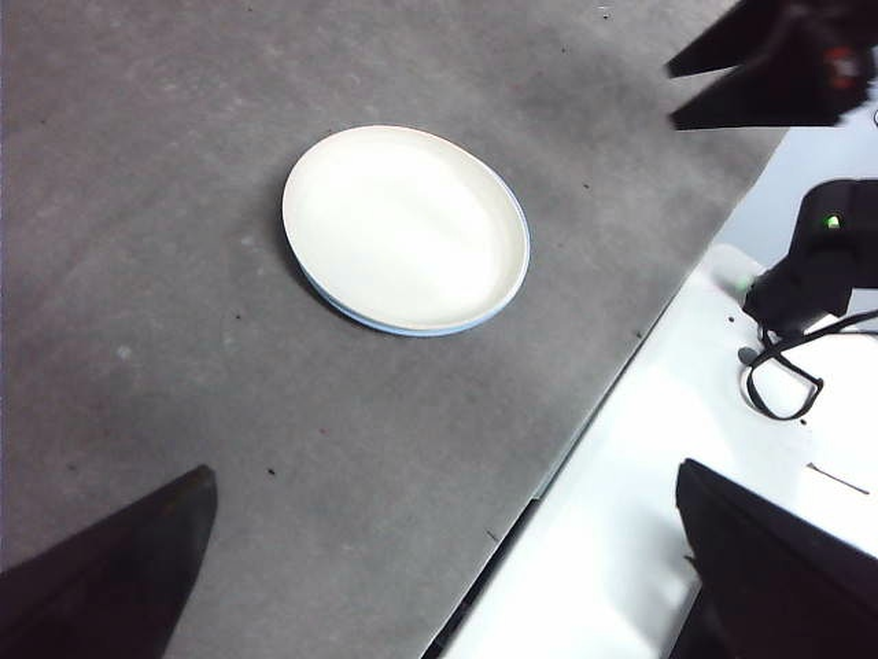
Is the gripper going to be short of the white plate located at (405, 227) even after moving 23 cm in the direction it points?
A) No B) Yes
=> B
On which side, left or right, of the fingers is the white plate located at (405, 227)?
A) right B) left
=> B
